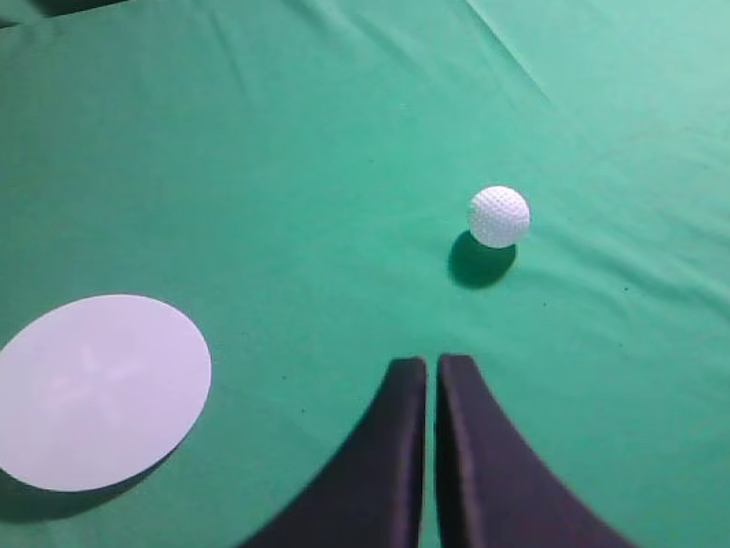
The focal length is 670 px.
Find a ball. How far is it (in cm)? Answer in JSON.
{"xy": [499, 209], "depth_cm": 41.5}
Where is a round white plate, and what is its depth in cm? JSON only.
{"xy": [99, 387], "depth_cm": 37.5}
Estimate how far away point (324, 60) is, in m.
0.583
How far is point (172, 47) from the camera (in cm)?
59.8
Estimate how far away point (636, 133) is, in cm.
51.5
